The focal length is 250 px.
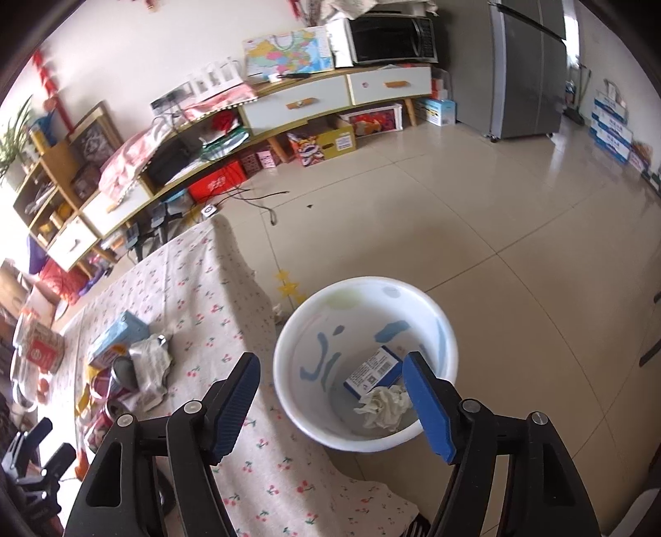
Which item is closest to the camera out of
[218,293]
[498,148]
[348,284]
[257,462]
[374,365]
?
[257,462]

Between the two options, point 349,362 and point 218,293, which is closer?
point 218,293

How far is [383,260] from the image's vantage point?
687 mm

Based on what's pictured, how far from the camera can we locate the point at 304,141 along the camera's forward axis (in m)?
0.96

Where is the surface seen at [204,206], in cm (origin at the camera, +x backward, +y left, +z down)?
(-105.5, 60.9, -40.2)

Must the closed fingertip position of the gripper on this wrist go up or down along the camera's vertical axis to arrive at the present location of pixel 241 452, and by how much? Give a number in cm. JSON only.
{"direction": "down", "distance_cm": 12.1}

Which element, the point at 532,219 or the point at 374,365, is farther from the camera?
the point at 532,219

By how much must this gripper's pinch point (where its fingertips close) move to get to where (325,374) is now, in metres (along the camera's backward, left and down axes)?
(-0.244, 0.011, 0.091)

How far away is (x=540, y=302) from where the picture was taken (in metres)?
0.52

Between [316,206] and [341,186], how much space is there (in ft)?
0.47

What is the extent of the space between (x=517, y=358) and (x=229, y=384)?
618mm

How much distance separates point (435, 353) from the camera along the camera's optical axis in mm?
275

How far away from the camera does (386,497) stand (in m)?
0.26

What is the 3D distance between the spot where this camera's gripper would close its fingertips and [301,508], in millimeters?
159

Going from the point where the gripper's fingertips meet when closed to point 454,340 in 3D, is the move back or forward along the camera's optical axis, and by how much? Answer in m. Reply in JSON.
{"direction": "forward", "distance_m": 0.093}

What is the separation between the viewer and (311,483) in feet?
0.60

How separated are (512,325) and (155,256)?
795 mm

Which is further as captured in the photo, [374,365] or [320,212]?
[320,212]

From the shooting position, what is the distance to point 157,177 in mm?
889

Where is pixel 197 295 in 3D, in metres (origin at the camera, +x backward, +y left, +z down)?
(-0.323, 0.189, 0.006)

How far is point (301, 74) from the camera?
2.618 ft

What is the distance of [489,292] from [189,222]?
120.5cm

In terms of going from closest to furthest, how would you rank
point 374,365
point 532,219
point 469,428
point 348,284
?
point 469,428 → point 348,284 → point 374,365 → point 532,219

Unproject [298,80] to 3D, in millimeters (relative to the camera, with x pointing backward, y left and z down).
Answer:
(-799, 142, -894)

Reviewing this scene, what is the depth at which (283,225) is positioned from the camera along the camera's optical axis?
2.794ft

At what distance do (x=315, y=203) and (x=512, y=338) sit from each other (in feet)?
2.50

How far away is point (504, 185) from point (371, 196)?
1.835ft
